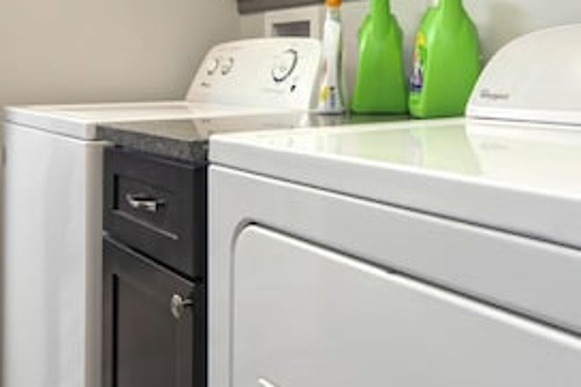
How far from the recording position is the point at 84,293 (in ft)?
4.47

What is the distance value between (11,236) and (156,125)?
2.58ft

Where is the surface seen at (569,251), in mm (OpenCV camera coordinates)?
(204, 42, 493)

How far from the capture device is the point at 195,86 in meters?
2.10

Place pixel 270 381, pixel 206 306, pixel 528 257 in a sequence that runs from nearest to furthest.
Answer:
pixel 528 257 < pixel 270 381 < pixel 206 306

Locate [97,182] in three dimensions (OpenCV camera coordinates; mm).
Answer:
(-354, -26, 1330)

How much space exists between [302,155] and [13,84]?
1.42 meters

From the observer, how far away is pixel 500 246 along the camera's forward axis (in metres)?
0.54

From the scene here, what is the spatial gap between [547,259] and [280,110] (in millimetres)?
1234

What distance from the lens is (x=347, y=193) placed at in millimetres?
697

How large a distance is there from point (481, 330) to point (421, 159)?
0.64 feet

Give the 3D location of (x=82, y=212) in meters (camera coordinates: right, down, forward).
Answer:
(-0.38, 0.03, 1.35)

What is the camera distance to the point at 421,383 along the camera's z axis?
63cm

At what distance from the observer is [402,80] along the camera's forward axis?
1607 mm

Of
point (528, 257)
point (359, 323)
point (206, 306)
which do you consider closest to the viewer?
point (528, 257)

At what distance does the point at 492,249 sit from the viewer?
1.80 feet

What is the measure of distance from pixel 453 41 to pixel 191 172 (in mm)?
711

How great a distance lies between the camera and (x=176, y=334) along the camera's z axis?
3.54ft

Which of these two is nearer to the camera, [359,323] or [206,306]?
[359,323]

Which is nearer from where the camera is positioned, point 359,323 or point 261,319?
point 359,323

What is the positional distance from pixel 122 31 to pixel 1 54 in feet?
1.13

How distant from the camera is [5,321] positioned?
6.30 feet

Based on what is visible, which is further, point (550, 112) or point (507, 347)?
point (550, 112)
